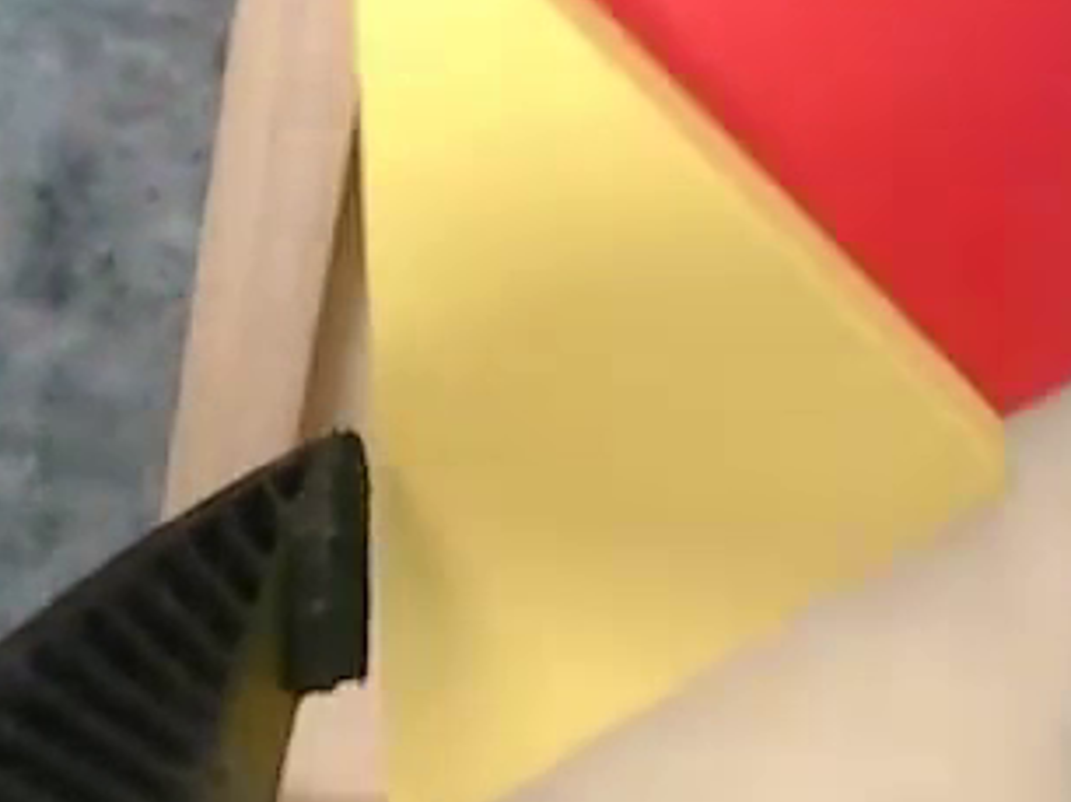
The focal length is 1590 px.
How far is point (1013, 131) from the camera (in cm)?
12.7
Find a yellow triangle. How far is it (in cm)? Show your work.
Position in the image: (659, 425)
Edge pixels: (371, 326), (885, 304)
Size in the image = √((885 - 371)² + (326 - 304)²) = 514 px
Actual size ≈ 4.2 cm
Depth = focal length · actual size / size in the image = 1590 · 4.2 / 514 = 13.0 cm
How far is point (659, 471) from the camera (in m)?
0.133
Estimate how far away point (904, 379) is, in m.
0.129
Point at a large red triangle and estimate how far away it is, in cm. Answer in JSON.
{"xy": [1069, 103], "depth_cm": 12.6}
